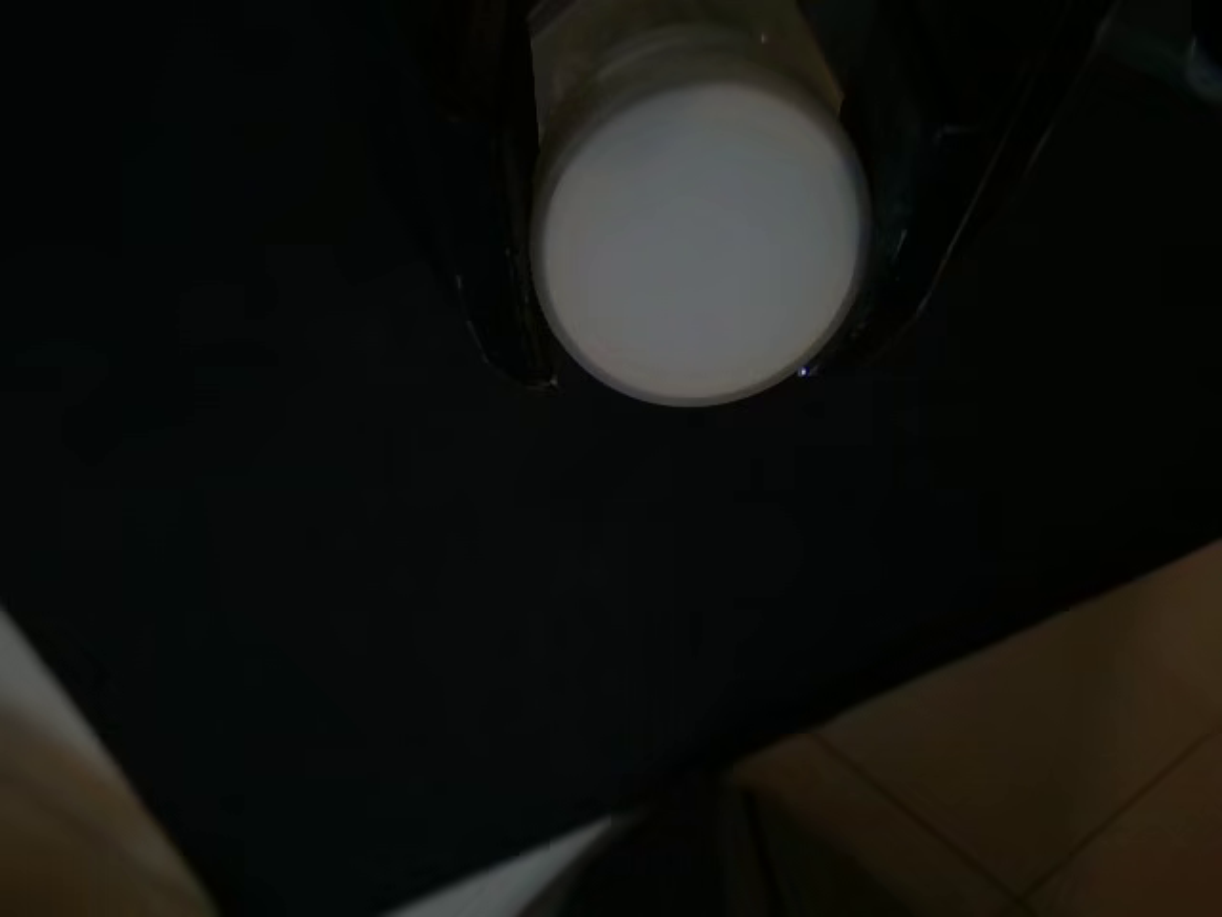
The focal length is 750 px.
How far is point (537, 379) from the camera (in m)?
0.09
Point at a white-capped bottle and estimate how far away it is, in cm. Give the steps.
Location: (695, 241)
Edges: (533, 203), (869, 203)
Size in pixels = 869 − 533 = 336 px
True size ≈ 3.3 cm
Depth = focal length × true size / size in pixels = 750 × 3.3 / 336 = 7.4 cm
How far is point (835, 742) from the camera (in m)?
0.80
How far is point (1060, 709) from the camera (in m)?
0.81
